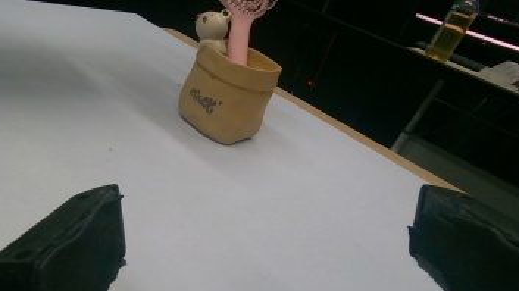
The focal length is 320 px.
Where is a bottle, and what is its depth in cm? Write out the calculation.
Pixel: (453, 28)
Edges: (443, 22), (463, 35)
Apparent span = sqrt((463 - 443)^2 + (35 - 22)^2) = 24 px
Real span: about 7.6 cm
Distance = focal length * real span / apparent span = 320 * 7.6 / 24 = 101.3 cm
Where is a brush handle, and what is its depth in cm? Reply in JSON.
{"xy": [241, 34], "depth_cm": 29.7}
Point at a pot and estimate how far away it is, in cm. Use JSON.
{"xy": [227, 100], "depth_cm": 27.9}
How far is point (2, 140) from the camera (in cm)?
21.6
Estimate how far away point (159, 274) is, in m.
0.169
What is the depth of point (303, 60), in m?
1.811
